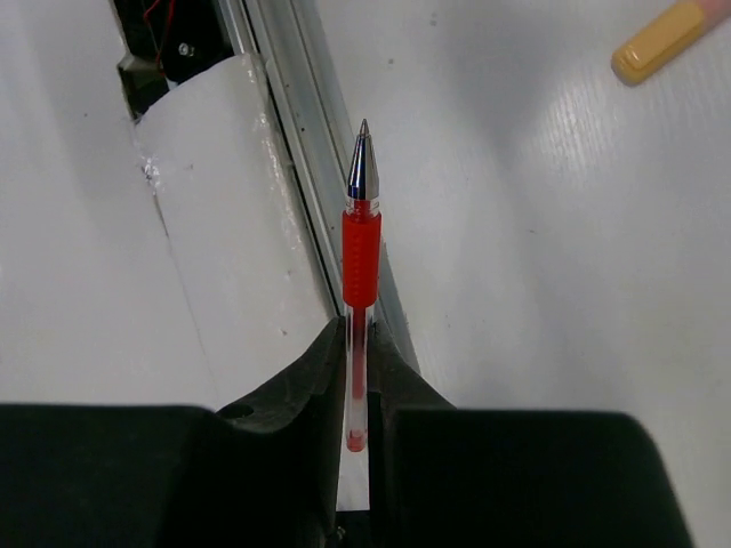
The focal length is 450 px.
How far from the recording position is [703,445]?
292mm

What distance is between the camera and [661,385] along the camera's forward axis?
0.970 feet

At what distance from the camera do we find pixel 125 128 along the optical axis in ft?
1.434

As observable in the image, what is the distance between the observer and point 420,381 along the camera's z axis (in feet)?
0.301

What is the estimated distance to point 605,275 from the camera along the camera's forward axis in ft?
0.978

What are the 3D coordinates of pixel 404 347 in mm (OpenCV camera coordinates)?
(24, 62, 363)

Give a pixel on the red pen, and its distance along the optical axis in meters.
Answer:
[360, 244], 0.118 meters

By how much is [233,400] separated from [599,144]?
1.250ft

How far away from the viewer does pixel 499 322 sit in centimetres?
33.0

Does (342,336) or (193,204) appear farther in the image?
(193,204)

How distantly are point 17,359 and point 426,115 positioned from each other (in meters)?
0.592

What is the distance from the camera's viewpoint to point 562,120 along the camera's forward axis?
293mm

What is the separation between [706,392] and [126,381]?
1.757 feet

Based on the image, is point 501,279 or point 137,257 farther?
point 137,257

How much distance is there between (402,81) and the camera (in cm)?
32.9

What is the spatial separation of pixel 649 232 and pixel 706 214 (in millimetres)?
32

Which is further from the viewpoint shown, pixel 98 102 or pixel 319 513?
pixel 98 102

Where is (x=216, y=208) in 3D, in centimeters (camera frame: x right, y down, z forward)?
(-14.4, -5.6, 40.4)
